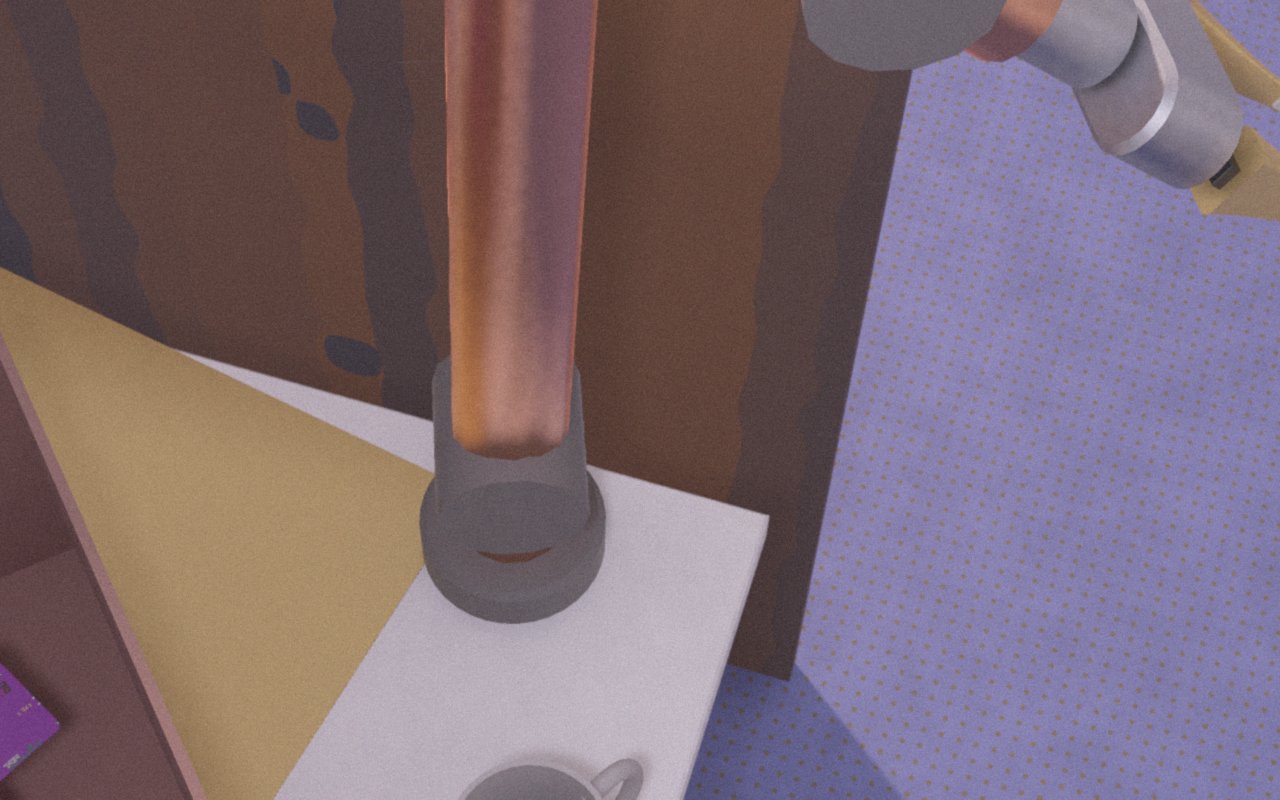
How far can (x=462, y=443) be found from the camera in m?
1.15

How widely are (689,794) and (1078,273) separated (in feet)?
2.21

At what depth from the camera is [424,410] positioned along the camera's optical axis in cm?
179.8

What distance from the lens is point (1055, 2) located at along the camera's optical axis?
2.959 feet

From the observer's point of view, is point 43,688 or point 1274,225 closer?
point 43,688

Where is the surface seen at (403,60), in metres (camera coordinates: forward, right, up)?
(1.430, -0.148, 0.213)

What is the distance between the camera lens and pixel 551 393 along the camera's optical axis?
3.619 ft

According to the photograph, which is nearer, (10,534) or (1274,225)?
(10,534)

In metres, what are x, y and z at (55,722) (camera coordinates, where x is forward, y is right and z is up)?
(1.092, -0.280, -0.154)

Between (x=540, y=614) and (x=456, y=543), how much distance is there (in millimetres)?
86

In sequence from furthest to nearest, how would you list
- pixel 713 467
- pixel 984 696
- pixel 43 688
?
pixel 984 696, pixel 713 467, pixel 43 688

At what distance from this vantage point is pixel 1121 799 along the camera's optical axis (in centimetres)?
196.1

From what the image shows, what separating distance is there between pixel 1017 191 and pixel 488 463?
4.153 ft

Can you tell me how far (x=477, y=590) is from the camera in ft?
4.04

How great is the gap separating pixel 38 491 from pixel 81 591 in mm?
75

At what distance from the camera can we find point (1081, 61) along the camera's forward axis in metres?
0.93

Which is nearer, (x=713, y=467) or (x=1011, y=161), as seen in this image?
(x=713, y=467)

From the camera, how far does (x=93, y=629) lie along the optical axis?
124.6 centimetres

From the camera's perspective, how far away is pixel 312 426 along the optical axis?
1320 mm

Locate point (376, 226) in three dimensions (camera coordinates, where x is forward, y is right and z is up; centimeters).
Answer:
(159.8, -18.5, 12.2)

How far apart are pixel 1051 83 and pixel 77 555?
1392 millimetres

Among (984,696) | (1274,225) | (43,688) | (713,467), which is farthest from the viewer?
(1274,225)

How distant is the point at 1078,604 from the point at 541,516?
1.00 m
